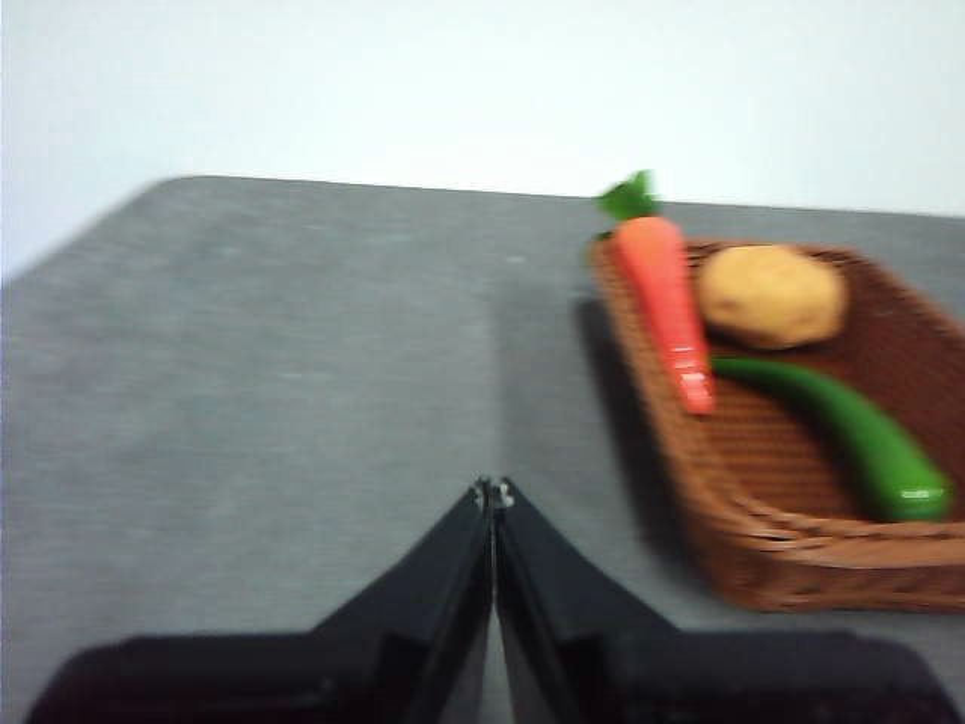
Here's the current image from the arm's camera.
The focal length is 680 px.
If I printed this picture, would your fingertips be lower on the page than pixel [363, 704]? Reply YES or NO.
NO

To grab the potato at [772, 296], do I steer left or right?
right

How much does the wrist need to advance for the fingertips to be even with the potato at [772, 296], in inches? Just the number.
11.6

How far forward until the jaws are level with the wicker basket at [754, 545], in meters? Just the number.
0.076

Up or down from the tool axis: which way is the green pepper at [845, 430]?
down

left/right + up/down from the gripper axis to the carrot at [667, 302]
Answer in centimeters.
10.1 right; 3.5 down

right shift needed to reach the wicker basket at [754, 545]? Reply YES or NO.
YES

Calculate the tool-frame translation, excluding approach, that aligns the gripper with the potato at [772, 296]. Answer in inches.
6.7 right; 1.5 down

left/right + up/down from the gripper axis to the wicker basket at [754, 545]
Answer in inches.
3.4 right; 2.5 down

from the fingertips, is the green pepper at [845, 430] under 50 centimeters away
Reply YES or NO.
YES

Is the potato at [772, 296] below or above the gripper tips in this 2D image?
above

